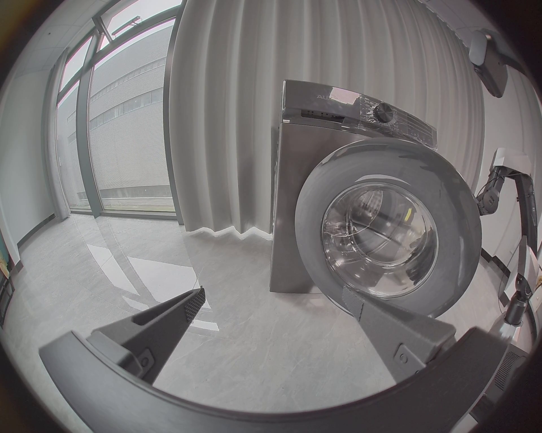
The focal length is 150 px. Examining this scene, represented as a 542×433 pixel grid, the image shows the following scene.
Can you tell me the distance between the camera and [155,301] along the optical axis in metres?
0.555

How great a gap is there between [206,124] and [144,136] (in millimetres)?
702

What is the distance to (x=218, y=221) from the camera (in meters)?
1.081

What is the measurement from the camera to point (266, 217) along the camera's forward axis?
1.035 meters

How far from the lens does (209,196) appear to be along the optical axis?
38.56 inches

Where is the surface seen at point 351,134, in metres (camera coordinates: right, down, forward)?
(0.228, -0.233, 0.348)

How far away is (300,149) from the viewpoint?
0.382 meters

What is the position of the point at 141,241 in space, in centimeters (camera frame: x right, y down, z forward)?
(-104.3, 20.5, 94.1)

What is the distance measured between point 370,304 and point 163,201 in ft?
5.354

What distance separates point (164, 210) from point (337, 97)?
5.399ft

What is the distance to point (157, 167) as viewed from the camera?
105.9cm

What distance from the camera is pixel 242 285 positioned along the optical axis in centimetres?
72.1

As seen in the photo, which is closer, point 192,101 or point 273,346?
point 273,346

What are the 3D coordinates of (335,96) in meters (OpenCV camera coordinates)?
(0.173, -0.322, 0.304)

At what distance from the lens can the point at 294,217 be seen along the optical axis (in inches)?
18.90

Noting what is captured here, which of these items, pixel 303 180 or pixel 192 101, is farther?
pixel 192 101

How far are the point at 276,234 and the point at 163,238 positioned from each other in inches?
40.01

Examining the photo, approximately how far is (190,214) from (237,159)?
55.7 centimetres

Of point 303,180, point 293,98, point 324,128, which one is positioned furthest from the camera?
point 303,180

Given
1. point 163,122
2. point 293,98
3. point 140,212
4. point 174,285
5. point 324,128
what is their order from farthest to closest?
1. point 140,212
2. point 163,122
3. point 174,285
4. point 324,128
5. point 293,98

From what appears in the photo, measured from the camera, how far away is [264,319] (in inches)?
22.13

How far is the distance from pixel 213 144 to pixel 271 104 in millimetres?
430
